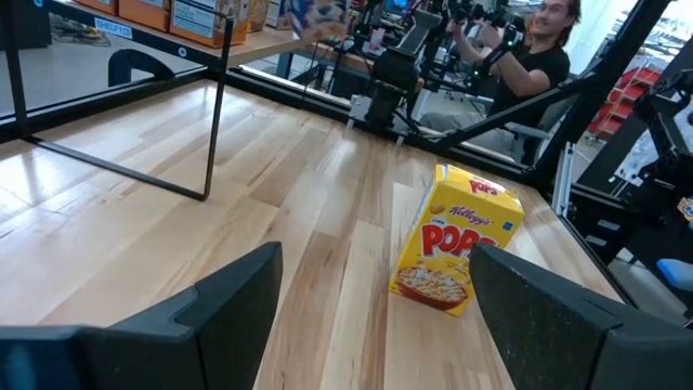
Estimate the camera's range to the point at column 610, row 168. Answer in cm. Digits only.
334.2
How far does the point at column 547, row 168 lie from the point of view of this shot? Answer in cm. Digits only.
72.5
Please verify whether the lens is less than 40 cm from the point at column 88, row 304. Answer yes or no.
yes
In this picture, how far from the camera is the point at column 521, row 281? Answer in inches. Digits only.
3.1
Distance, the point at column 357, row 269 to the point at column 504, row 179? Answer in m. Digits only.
0.517
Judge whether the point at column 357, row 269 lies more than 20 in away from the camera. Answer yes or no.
no
